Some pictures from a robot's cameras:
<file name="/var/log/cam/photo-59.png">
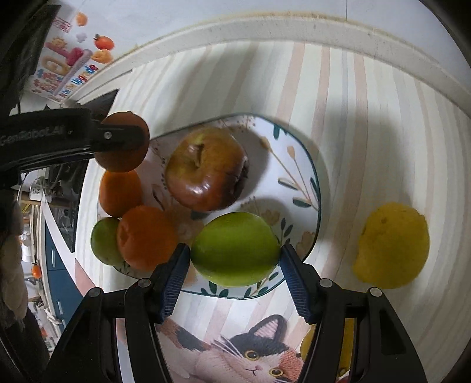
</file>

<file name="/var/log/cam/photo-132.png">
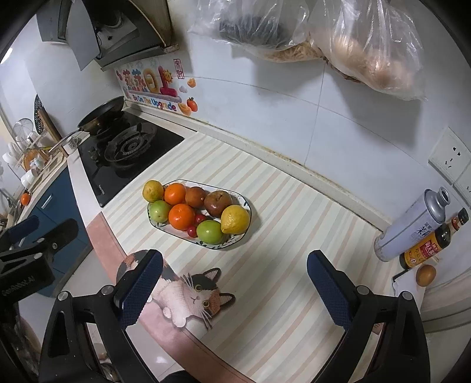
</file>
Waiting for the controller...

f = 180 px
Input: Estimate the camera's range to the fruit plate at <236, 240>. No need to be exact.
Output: about 376 millimeters
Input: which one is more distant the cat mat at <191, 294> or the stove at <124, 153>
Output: the stove
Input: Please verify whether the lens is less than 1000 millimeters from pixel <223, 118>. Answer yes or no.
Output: yes
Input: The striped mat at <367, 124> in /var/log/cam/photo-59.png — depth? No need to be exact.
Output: about 129 millimeters
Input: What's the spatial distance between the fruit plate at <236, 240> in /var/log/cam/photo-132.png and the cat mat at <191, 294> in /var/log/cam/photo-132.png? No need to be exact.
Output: about 152 millimeters
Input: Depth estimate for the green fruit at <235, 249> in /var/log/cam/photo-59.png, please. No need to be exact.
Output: about 101 millimeters
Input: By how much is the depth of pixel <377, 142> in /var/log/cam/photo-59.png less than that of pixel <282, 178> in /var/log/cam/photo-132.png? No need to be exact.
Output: 368 millimeters
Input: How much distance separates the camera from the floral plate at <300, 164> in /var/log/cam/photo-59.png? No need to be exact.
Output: about 128 millimeters
